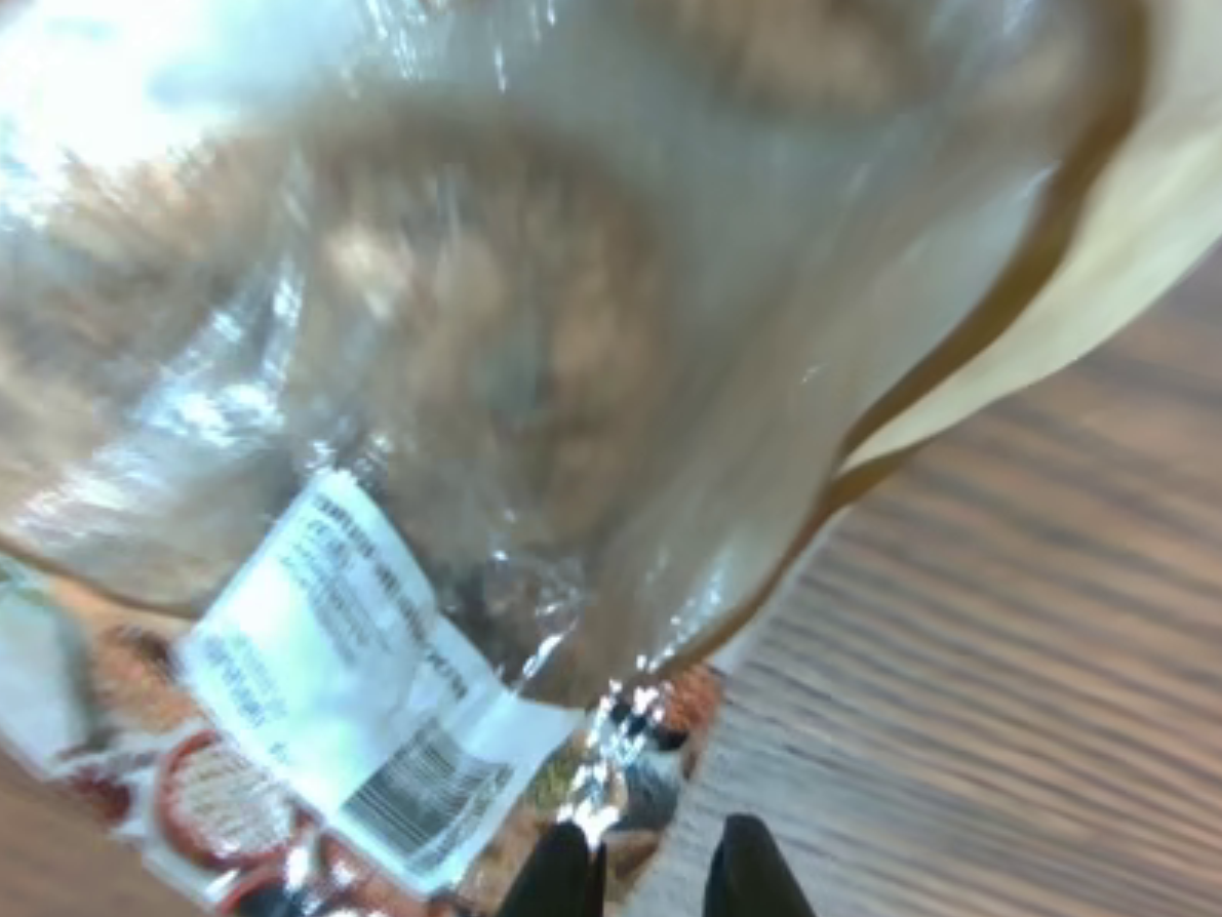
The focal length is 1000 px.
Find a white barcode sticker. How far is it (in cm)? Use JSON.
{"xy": [337, 675], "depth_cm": 12.6}
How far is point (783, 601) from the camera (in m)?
0.141
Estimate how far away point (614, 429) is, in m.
0.120
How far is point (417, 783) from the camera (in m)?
0.126
